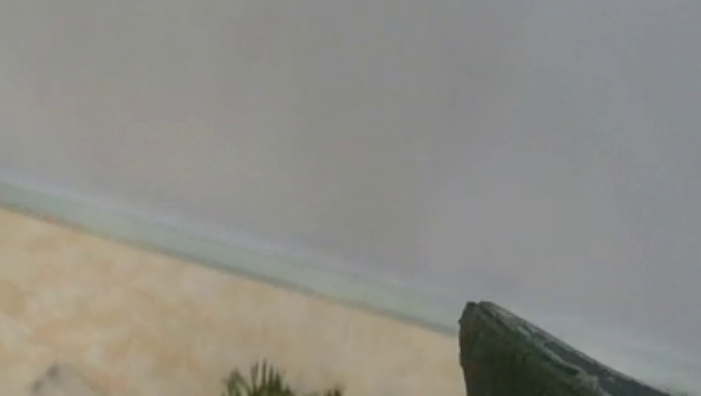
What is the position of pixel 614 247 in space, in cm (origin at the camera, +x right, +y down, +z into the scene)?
(17.1, 3.2, 56.7)

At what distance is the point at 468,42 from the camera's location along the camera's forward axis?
0.472m

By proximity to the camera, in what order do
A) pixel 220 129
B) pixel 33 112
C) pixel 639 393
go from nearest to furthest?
pixel 639 393 → pixel 220 129 → pixel 33 112

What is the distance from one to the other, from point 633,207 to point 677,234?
0.034 m

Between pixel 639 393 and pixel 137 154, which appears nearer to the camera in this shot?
pixel 639 393

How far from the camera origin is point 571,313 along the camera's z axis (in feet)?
2.076

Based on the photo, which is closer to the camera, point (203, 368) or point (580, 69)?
point (580, 69)

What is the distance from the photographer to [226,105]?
0.563 m

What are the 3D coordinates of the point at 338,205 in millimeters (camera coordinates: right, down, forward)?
(-11, 6, 615)

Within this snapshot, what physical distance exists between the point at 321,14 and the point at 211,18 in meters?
0.073

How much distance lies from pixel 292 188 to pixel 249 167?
1.42 inches

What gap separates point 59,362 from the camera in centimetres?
59.3

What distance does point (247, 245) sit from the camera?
67.4cm

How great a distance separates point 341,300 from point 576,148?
0.740 ft

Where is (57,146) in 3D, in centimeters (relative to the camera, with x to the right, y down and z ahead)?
(-24.4, -4.3, 65.9)

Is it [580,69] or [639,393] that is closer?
[639,393]

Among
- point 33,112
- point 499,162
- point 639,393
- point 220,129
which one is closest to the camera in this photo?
point 639,393

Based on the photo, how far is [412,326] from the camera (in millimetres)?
628

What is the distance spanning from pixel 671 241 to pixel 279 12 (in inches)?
11.26

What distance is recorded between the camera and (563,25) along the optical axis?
44.8cm

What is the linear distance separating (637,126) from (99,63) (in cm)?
35.2

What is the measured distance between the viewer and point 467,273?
2.070 ft

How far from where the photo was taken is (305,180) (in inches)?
23.70
